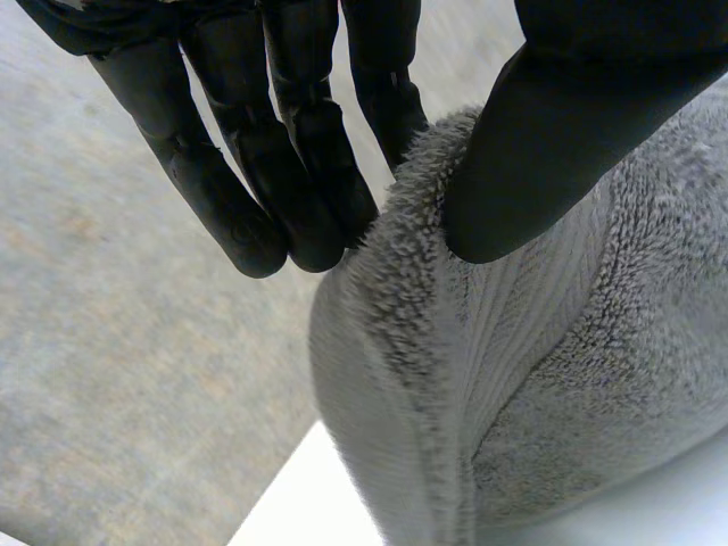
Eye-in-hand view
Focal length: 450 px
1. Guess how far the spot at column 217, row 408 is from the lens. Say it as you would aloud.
twenty-two inches
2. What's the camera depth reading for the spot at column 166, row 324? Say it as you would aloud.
twenty-one inches
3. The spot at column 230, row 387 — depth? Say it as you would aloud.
twenty-three inches
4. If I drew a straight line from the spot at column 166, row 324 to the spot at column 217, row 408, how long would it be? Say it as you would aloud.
five inches
